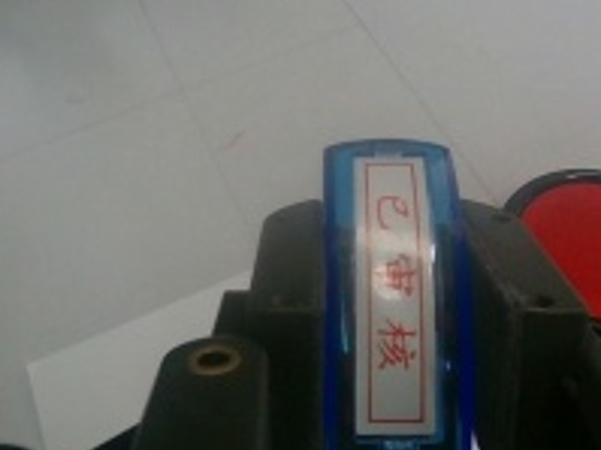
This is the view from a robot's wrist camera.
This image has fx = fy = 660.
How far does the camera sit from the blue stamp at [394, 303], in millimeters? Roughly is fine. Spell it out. eighty-nine millimetres
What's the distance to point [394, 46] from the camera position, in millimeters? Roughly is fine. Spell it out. three hundred seven millimetres
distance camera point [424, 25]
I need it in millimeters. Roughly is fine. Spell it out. three hundred twelve millimetres
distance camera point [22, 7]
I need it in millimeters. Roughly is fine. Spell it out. three hundred fifty-one millimetres
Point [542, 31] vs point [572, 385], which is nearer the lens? point [572, 385]
